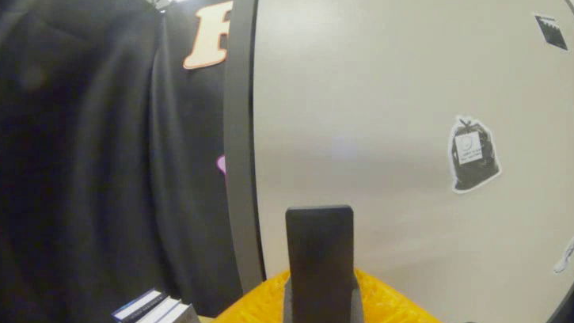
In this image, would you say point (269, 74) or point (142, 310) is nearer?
point (269, 74)

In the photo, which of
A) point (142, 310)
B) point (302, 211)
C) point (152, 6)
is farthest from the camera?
point (152, 6)

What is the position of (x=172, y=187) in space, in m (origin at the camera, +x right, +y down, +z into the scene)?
(-0.358, 0.088, 0.747)

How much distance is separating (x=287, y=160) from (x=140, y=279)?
0.820 meters

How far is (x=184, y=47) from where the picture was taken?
2.495 ft

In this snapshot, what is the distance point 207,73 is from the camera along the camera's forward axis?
737 millimetres

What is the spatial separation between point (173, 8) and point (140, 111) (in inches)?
19.70

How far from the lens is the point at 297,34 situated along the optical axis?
0.125 meters

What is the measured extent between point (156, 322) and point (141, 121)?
0.681 m

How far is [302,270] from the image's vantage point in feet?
0.337

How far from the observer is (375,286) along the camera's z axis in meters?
0.100

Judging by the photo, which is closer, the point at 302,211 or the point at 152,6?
the point at 302,211

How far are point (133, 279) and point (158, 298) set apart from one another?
1.021 ft

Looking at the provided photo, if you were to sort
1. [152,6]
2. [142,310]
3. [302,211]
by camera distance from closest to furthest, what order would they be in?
[302,211], [142,310], [152,6]

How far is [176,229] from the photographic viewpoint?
734mm

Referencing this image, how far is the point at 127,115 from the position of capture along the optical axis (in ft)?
2.291

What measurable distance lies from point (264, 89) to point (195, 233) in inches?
27.97

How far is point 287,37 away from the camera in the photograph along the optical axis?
125 millimetres

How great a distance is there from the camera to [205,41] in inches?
29.29

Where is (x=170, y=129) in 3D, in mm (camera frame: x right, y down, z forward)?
(-367, -114, 751)

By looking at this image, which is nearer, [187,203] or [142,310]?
[142,310]

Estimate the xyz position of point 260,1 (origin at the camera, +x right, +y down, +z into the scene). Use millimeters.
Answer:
(-20, -107, 124)

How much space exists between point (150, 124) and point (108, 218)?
37.2cm
